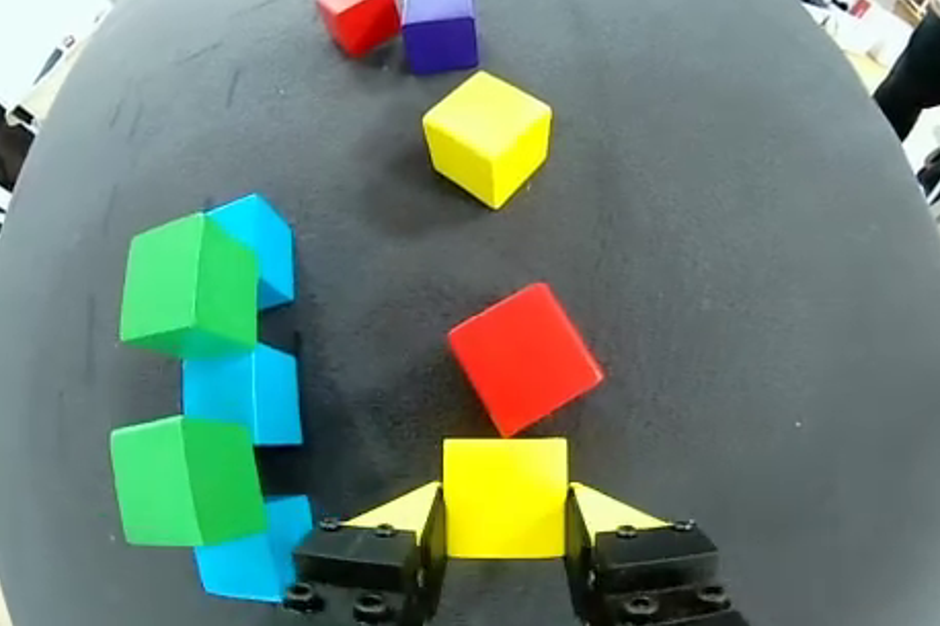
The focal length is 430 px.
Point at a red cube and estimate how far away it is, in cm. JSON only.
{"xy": [528, 362], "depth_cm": 10.7}
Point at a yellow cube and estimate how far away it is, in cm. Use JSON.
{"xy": [505, 485], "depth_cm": 10.0}
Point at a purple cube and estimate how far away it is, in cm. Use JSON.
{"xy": [440, 44], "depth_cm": 15.3}
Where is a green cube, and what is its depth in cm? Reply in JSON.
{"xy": [185, 471], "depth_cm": 7.2}
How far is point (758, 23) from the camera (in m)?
0.185
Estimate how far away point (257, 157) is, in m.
0.161
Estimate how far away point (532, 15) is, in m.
0.180
